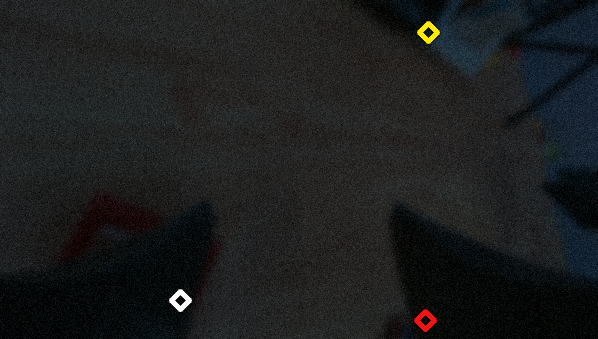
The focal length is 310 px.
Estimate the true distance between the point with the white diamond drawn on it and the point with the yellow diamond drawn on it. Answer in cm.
37.7
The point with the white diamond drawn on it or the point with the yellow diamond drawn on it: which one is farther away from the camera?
point with the yellow diamond drawn on it
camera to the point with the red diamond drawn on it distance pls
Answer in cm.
10.5
